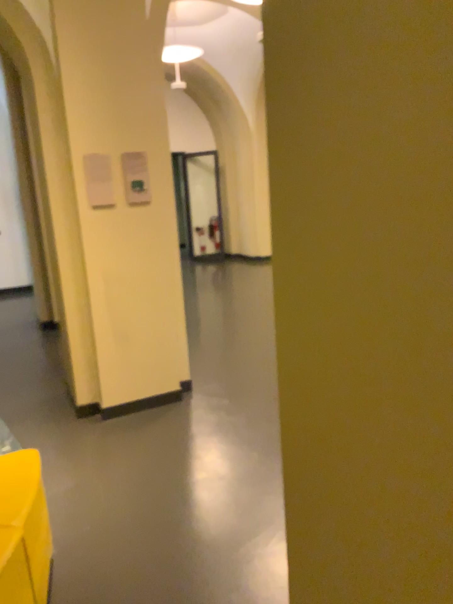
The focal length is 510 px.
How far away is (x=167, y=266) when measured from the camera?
11.4ft

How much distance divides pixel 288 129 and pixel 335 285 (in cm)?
20

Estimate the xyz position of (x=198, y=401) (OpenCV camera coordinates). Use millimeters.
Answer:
(-192, 743, 3584)

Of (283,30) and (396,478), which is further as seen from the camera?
(283,30)

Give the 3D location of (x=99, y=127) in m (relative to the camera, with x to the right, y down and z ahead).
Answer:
(-0.76, -1.01, 3.06)

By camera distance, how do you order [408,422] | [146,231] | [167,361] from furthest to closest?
[167,361], [146,231], [408,422]

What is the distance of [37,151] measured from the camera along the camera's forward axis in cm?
319

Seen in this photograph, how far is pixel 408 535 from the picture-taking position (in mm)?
525

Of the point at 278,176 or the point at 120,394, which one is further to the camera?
the point at 120,394

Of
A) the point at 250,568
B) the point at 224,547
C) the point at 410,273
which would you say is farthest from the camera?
the point at 224,547

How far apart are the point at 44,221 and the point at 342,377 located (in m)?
3.06

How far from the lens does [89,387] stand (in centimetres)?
339

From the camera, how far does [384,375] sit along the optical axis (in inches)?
20.6

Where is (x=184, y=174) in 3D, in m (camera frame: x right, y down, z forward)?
(-0.29, -0.83, 3.51)

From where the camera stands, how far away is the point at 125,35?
305 cm

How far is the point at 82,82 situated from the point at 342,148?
286 cm

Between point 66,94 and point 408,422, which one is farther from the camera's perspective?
point 66,94

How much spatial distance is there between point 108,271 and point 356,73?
2.90 metres

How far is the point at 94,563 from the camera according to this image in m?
2.06

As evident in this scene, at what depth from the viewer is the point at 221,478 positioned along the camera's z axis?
259 centimetres

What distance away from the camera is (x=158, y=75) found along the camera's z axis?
311 centimetres

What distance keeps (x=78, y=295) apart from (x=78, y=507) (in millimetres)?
1350

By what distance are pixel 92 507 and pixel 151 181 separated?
1916mm
